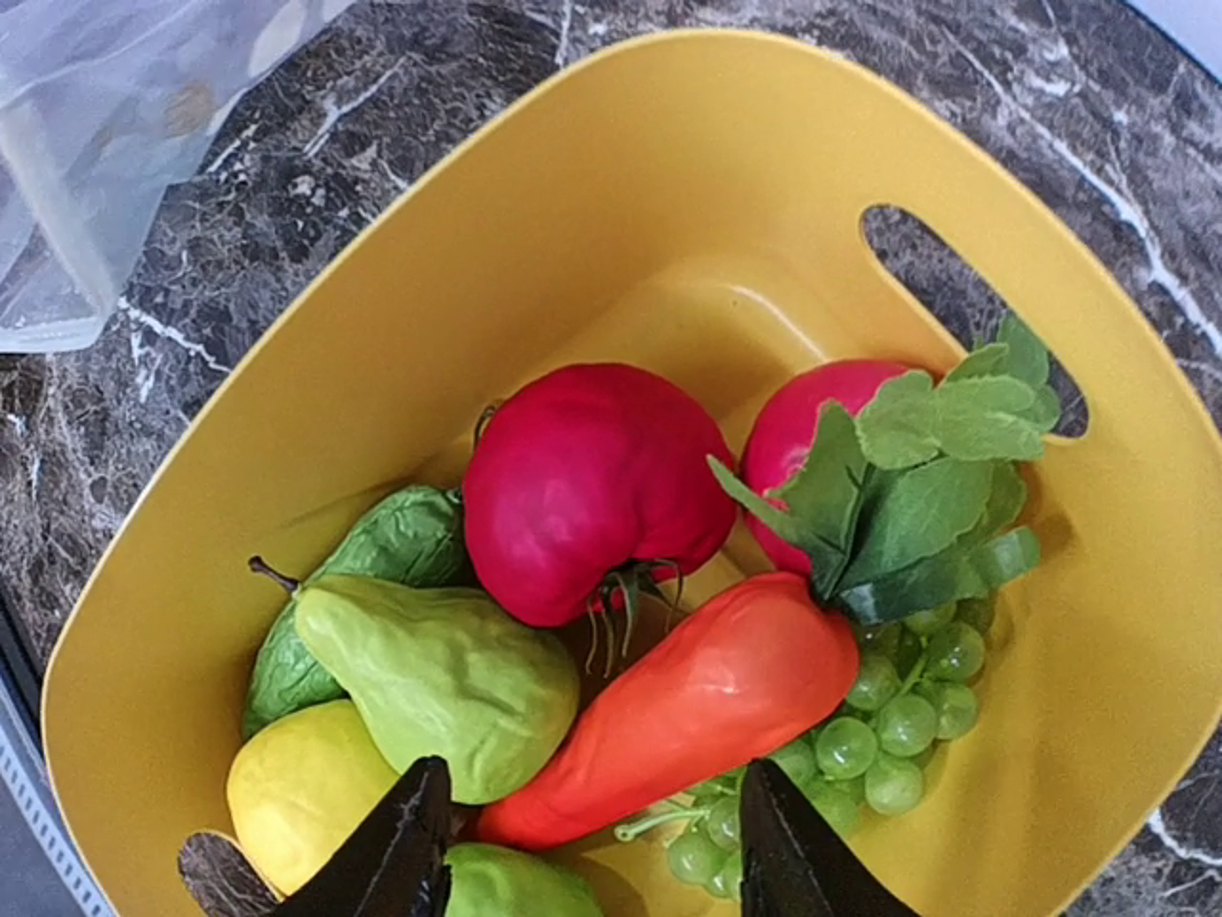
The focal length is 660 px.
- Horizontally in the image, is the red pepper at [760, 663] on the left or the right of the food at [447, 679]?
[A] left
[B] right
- B
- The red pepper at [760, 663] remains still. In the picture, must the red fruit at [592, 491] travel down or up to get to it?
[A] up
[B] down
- B
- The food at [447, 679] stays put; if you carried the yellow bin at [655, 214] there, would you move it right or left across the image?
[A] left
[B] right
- A
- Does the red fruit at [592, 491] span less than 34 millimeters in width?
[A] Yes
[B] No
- B
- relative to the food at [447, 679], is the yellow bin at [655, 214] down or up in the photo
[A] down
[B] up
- B
